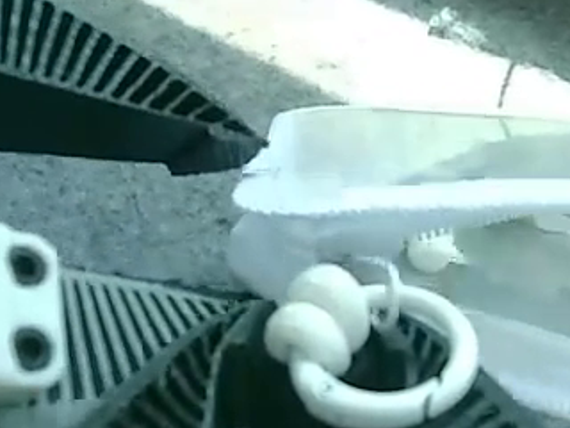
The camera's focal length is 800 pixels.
camera proximity point x=535, y=50 vs point x=50, y=353 - Point x=50, y=353
camera proximity point x=88, y=182 vs point x=200, y=330 - Point x=200, y=330
camera proximity point x=230, y=368 vs point x=195, y=198 - Point x=230, y=368
point x=82, y=288 camera depth - 11.8 cm
direct distance point x=50, y=353–point x=230, y=368 - 2.3 cm
